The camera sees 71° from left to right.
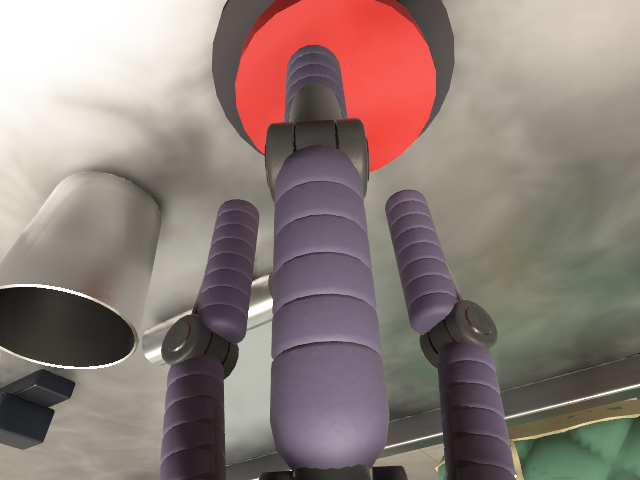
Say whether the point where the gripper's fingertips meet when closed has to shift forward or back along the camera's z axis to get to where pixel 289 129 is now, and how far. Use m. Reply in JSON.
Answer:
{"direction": "back", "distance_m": 0.060}

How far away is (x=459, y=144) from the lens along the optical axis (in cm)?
20.2

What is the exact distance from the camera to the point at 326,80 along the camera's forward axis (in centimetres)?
9.8

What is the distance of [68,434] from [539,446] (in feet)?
1.71

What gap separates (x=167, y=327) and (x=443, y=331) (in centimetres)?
20.6

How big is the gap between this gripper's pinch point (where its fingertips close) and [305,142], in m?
0.06

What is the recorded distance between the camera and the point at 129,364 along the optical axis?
0.34m

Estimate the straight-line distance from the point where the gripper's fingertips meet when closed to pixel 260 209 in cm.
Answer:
9.9

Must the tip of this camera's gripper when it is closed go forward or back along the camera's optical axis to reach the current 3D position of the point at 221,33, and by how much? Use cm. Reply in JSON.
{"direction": "forward", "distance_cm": 2.4}

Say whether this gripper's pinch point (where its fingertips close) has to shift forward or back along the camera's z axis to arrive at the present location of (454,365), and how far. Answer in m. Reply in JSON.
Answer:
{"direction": "back", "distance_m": 0.025}

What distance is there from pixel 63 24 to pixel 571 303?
31.3 centimetres

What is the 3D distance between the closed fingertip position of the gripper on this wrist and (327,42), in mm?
50

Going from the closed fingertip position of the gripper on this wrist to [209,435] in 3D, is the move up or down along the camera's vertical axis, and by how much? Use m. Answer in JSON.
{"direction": "down", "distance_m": 0.056}

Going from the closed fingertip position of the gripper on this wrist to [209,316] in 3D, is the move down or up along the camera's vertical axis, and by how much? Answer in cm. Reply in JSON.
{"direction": "down", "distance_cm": 3.3}

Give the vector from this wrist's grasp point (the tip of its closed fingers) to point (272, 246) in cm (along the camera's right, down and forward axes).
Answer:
(-2.6, 1.7, 11.5)

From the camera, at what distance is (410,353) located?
33.6 centimetres

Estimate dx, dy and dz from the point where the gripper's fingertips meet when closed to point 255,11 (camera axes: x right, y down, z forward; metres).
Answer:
(-0.022, -0.063, 0.019)

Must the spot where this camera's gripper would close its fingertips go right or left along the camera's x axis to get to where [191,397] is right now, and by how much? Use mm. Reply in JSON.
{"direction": "left", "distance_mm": 30}

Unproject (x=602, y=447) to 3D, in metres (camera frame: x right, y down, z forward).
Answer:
(0.319, 0.234, 0.509)

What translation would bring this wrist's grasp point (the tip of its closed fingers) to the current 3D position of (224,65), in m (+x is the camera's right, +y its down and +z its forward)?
(-0.035, -0.050, 0.032)
